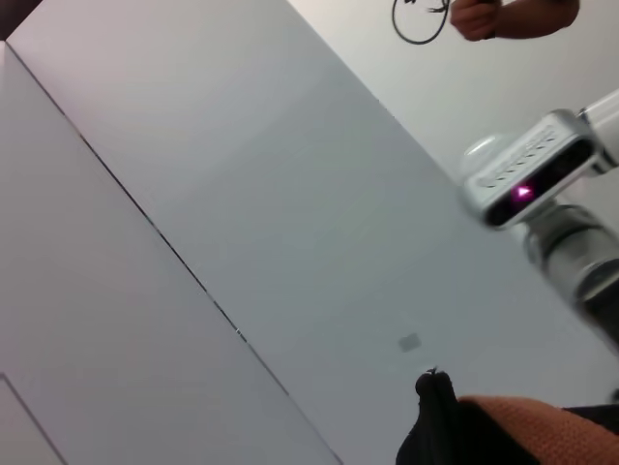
- Could you figure out which of the surface at (378, 28) and the surface at (62, 41) is farther away?
= surface at (378, 28)
- Would the surface at (163, 23) be more than 71 in from the camera in this shot? (yes/no)
= no
- Roughly how far is the surface at (197, 306) from the surface at (62, 41) in the actual scene in inches? Just the number.
= 18.9
